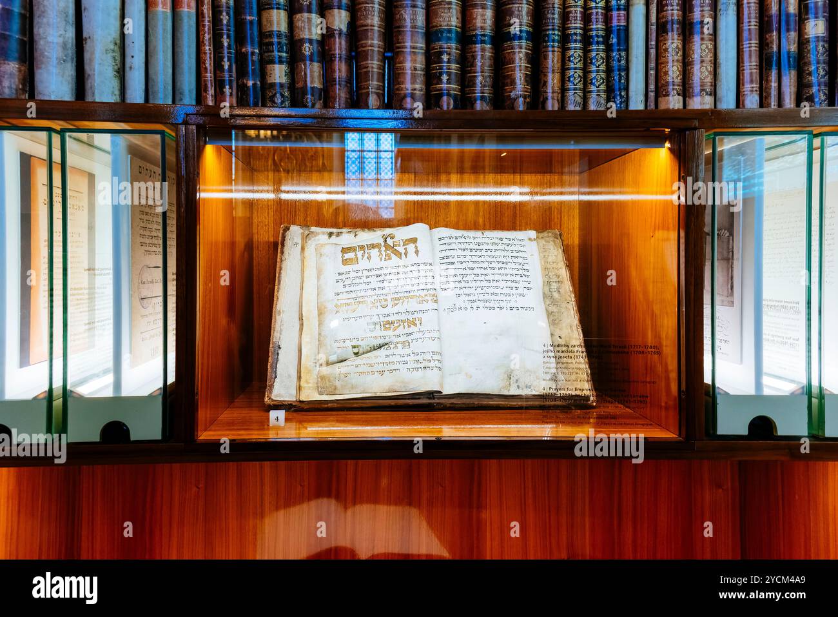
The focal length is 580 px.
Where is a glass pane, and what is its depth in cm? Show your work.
Position in the image: (117, 284)
Opposite edges: (115, 438), (117, 133)
Span in the image = √((117 − 115)² + (438 − 133)²) = 305 px
True span ≈ 47.3 cm
Depth = focal length × true span ÷ span in the image = 580 × 47.3 ÷ 305 = 89.9 cm
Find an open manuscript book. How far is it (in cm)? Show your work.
Position in the image: (424, 317)
Opposite edges: (276, 312), (577, 323)
Span in the image = √((577 − 276)² + (323 − 312)²) = 301 px
True span ≈ 52.6 cm
Depth = focal length × true span ÷ span in the image = 580 × 52.6 ÷ 301 = 101.4 cm
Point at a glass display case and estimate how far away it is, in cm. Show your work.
Position in the image: (438, 286)
Opposite edges: (197, 286), (679, 283)
Span in the image = √((679 − 197)² + (286 − 283)²) = 482 px
True span ≈ 83.7 cm
Depth = focal length × true span ÷ span in the image = 580 × 83.7 ÷ 482 = 100.7 cm
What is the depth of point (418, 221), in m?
1.06
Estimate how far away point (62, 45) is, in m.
0.92
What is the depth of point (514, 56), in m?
0.96
